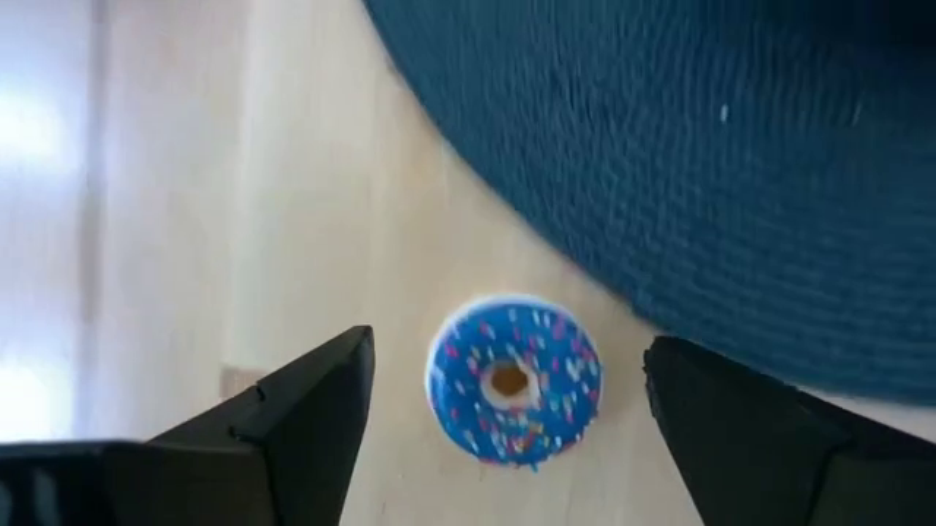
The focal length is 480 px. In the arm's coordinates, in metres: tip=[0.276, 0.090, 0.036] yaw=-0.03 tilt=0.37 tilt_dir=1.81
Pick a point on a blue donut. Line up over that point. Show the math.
Blue donut: pixel (514, 383)
Going straight down, the gripper lands at: (516, 341)
Error right in the picture ≈ -0.002 m
Error up in the picture ≈ -0.012 m
Picture right, in the arm's axes = (cos(yaw), sin(yaw)) = (cos(-0.03), sin(-0.03)) = (1.000, -0.030)
Picture up, in the arm's axes = (-sin(yaw), cos(yaw)) = (0.030, 1.000)
Move = error right × picture right + error up × picture up = -0.002 × (1.000, -0.030) + (-0.012) × (0.030, 1.000) = (-0.002, -0.012) m
Target = tip + move = (0.276, 0.090) + (-0.002, -0.012) = (0.274, 0.078) m
Length of the move = √((-0.002)² + (-0.012)²) = 0.012 m
Lined up already (within 0.02 m)? 0.012 < 0.02, so yes
